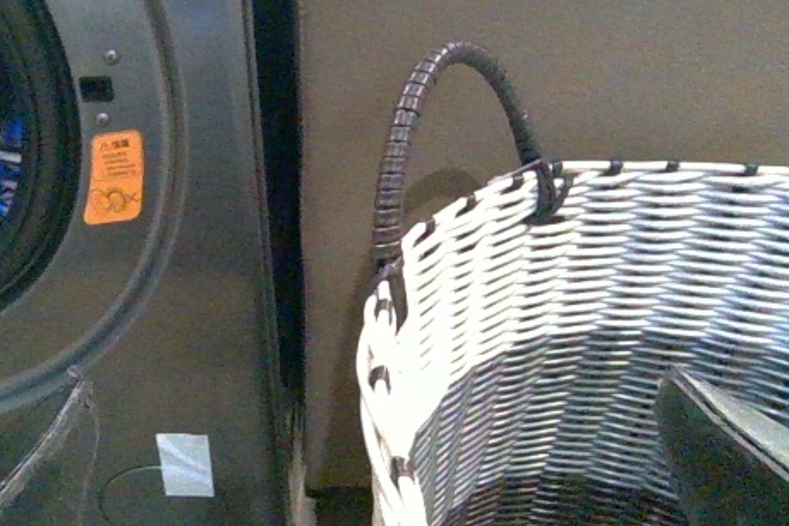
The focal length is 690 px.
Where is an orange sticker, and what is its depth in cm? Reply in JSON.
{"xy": [115, 177], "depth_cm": 41.7}
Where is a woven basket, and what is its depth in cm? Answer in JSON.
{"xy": [647, 264], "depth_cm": 40.6}
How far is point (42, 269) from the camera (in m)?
0.458
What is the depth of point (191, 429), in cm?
52.0
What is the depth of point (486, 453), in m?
0.467
